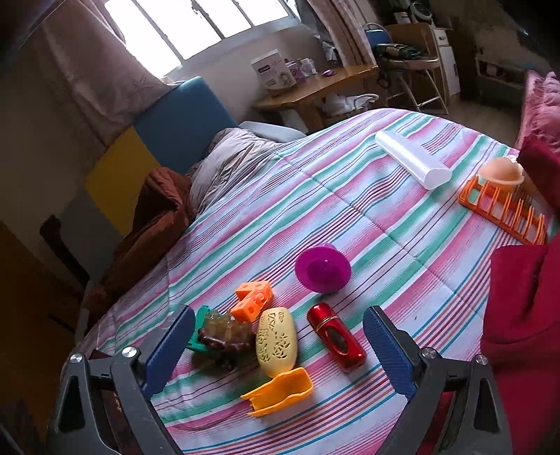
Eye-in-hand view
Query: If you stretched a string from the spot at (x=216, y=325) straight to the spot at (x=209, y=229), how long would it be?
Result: About 25.5cm.
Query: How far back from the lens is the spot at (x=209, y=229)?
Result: About 42.0cm.
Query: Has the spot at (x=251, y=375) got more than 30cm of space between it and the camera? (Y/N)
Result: N.
